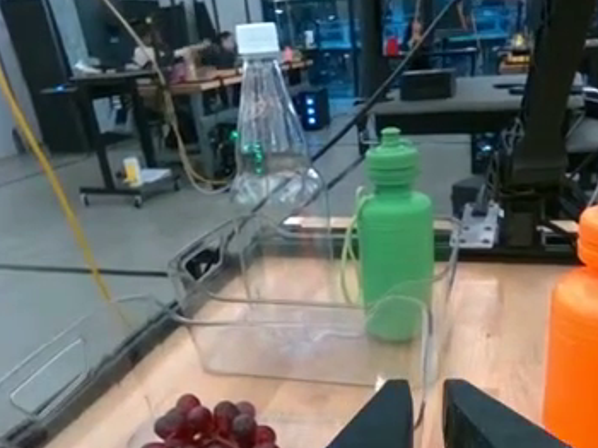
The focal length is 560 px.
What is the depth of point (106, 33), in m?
3.990
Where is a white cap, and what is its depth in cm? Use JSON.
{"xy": [255, 36], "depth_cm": 41.3}
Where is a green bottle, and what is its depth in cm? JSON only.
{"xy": [395, 207], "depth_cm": 48.9}
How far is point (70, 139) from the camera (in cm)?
512.3
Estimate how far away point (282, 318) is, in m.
0.478
